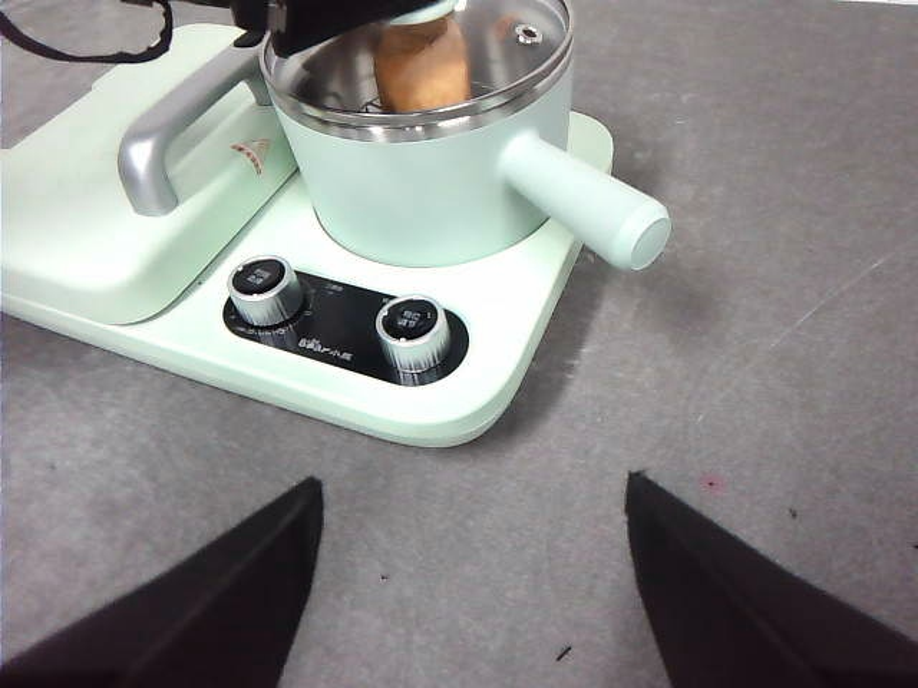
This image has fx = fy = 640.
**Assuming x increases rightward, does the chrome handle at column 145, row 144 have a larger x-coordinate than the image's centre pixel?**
no

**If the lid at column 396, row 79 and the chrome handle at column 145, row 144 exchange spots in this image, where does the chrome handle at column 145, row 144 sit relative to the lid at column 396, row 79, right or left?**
right

